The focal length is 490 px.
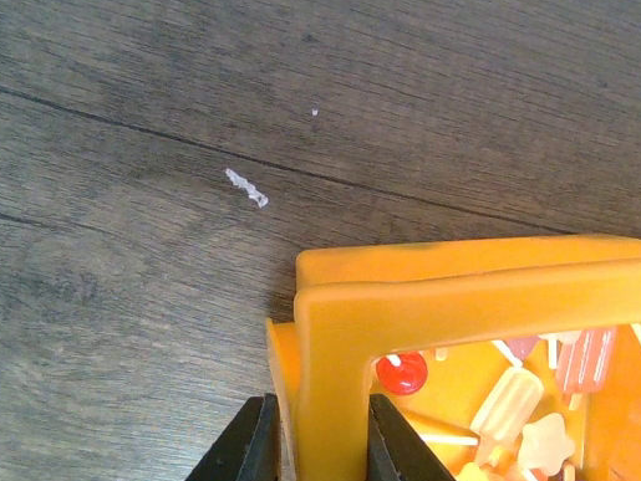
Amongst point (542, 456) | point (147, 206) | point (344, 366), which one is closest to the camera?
point (344, 366)

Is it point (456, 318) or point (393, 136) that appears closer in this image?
point (456, 318)

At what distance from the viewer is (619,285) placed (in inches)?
3.03

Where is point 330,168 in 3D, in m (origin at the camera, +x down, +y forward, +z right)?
(-0.021, 0.143, 0.003)

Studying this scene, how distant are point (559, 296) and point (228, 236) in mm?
92

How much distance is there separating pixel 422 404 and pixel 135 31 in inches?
5.34

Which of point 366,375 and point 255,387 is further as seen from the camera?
point 255,387

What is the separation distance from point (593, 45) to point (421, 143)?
63 millimetres

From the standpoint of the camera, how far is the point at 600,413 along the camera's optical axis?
15.6cm

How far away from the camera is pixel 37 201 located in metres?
0.13

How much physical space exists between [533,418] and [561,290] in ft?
0.33

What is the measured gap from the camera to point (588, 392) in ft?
0.52

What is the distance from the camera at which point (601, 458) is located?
15.6cm

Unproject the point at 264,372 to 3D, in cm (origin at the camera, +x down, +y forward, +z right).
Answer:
(4.1, 15.0, -1.7)

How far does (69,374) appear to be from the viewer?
140 millimetres

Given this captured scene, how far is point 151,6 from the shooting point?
12.8 cm

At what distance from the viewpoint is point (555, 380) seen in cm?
15.5

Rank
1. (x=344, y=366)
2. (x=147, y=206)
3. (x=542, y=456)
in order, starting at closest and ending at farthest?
(x=344, y=366)
(x=147, y=206)
(x=542, y=456)

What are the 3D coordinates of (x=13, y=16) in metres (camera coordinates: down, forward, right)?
(-0.057, 0.123, -0.079)

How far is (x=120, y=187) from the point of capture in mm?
134

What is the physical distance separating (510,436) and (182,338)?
4.26 inches

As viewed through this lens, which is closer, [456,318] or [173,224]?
[456,318]
